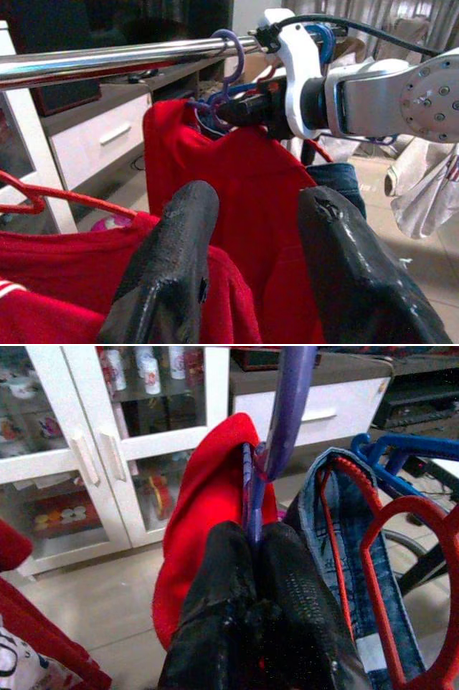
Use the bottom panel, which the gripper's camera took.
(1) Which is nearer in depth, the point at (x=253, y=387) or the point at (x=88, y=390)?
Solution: The point at (x=88, y=390), by the look of it.
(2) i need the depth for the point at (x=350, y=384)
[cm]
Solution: 82.8 cm from the camera.
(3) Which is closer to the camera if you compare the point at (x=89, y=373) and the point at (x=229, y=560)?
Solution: The point at (x=229, y=560) is closer.
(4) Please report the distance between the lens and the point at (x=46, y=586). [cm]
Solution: Maybe 93.8 cm.
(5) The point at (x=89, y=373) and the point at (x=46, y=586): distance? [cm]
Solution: Straight line: 69.4 cm.
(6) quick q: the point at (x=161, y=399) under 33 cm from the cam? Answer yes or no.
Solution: no
